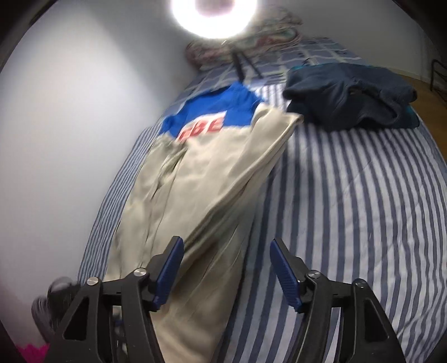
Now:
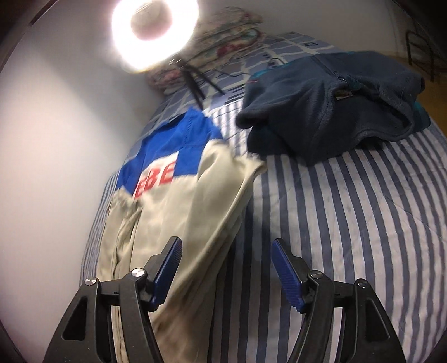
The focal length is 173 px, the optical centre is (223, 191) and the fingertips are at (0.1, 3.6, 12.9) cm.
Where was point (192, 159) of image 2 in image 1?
[240, 117]
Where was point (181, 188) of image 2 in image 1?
[230, 135]
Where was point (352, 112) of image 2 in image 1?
[359, 103]
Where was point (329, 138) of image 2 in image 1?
[342, 115]
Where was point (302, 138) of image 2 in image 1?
[324, 113]
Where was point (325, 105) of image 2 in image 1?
[342, 95]
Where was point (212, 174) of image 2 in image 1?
[266, 120]
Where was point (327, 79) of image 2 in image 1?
[346, 80]
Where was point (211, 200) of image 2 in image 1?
[262, 137]
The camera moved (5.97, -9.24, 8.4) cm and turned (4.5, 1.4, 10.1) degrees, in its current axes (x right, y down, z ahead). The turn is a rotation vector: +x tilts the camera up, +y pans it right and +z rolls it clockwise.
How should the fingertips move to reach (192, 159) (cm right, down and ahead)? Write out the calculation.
Same point in image 1: (240, 117)
Lens distortion: small
With the camera's turn undone = (240, 117) rotated by (-4.5, -1.4, -10.1) degrees = (224, 131)
Shift in x = 224 - 192 = 32 px
Pixels from centre = 224 - 223 = 1 px
Depth = (focal length * move right - pixels from centre * move ahead) / shift = (173 * 5.97 - 1 * 8.4) / 32 = (1032.81 - 8.4) / 32 = 1024.41 / 32 = 32.0 cm
Right of the camera: about -5.9 cm
Down from the camera: about -6.2 cm
Offset = (right, down, depth) - fingertips = (-5.9, -6.2, 32.0) - (0.1, 3.6, 12.9) = (-6.0, -9.8, 19.1) cm
Between the fingers? no
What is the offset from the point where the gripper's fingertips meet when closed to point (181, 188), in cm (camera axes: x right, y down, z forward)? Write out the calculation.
Same point in image 1: (230, 135)
Lens distortion: too large to triangulate
Depth: about 30.0 cm
Right of the camera: about -7.5 cm
Down from the camera: about -0.6 cm
Offset = (right, down, depth) - fingertips = (-7.5, -0.6, 30.0) - (0.1, 3.6, 12.9) = (-7.6, -4.2, 17.1) cm
Between the fingers? no
